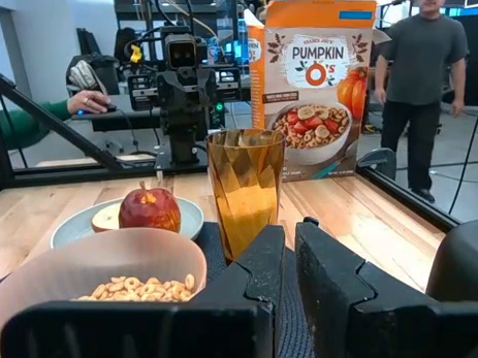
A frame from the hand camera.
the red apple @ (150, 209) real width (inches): 1.7
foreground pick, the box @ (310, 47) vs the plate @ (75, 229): plate
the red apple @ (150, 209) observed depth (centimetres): 36.7
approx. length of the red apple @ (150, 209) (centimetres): 6.3
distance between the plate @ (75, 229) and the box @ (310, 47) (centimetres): 47.4
